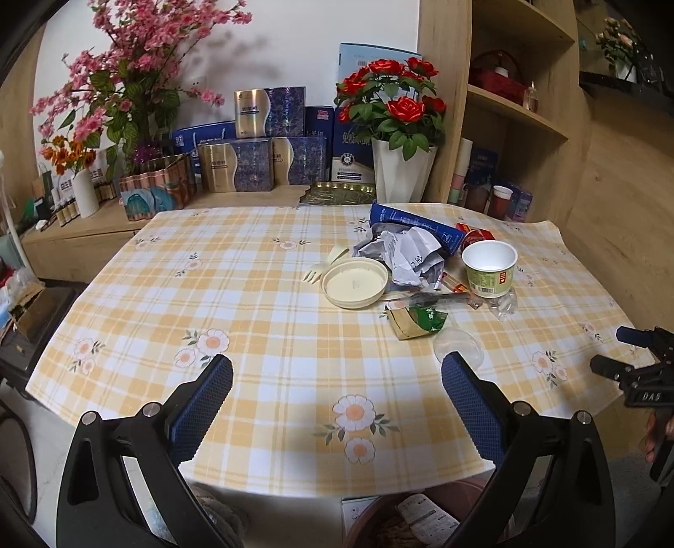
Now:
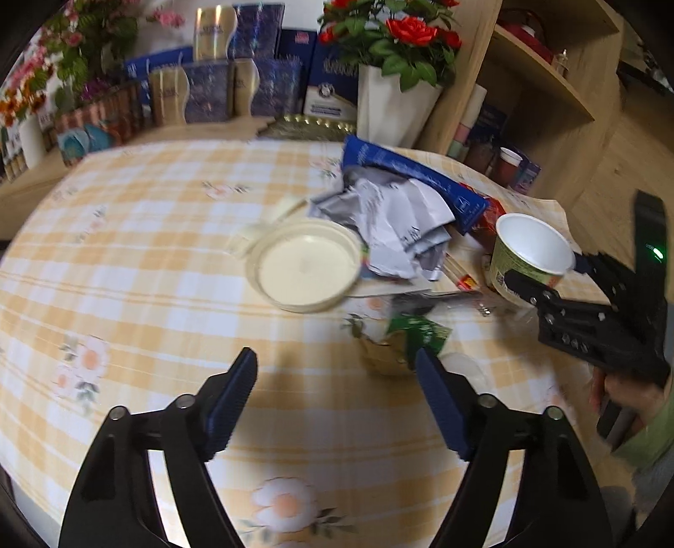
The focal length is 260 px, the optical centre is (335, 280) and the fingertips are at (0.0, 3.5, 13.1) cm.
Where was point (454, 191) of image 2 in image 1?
[440, 230]
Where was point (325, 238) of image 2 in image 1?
[366, 269]
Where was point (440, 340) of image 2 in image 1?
[442, 320]
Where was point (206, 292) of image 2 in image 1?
[294, 302]
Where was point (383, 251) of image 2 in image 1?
[400, 270]
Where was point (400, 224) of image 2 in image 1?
[409, 254]
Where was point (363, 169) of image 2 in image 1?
[384, 224]
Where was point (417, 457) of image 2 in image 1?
[434, 384]
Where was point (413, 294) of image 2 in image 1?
[421, 293]
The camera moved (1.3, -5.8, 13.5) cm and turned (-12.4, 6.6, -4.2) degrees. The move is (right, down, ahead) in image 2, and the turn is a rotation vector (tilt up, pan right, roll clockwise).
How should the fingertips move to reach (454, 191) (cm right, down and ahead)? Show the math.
In image 1: (440, 230)
Lens distortion: large, but it has little effect on this depth
Corrected for the turn = (440, 230) rotated by (12.4, -6.6, 4.2) degrees = (417, 179)
Disparity in x = 417 - 454 = -37 px
Pixels from centre = 417 - 335 = 82 px
Depth = (focal length × move right - pixels from centre × move ahead) / disparity = (260 × 1.3 - 82 × 13.5) / (-37) = (338 - 1107) / (-37) = -769 / (-37) = 20.8 cm
Right of the camera ≈ 10.7 cm
Down from the camera ≈ -8.1 cm
From the fingertips = (right, down, depth) - fingertips = (10.7, -8.1, 20.8) - (0.0, 3.5, 13.1) = (10.7, -11.6, 7.7) cm
Is that point where the fingertips would close? no
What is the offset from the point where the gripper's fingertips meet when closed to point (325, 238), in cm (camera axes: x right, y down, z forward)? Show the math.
In image 1: (366, 269)
Lens distortion: small
Corrected for the turn = (366, 269) rotated by (12.4, -6.6, 4.2) degrees = (339, 213)
Disparity in y = 213 - 238 = -25 px
Pixels from centre = 213 - 280 = -67 px
Depth = (focal length × move down - pixels from centre × move ahead) / disparity = (260 × (-5.8) - (-67) × 13.5) / (-25) = (-1508 - (-904.5)) / (-25) = -603.5 / (-25) = 24.1 cm
Right of the camera = (x - centre x) × depth / focal length = (325 - 335) × 24.1 / 260 = -0.9 cm
Down from the camera = (y - centre y) × depth / focal length = (238 - 280) × 24.1 / 260 = -3.9 cm
From the fingertips = (right, down, depth) - fingertips = (-0.9, -3.9, 24.1) - (0.0, 3.5, 13.1) = (-0.9, -7.4, 11.0) cm
Is that point where the fingertips would close? no
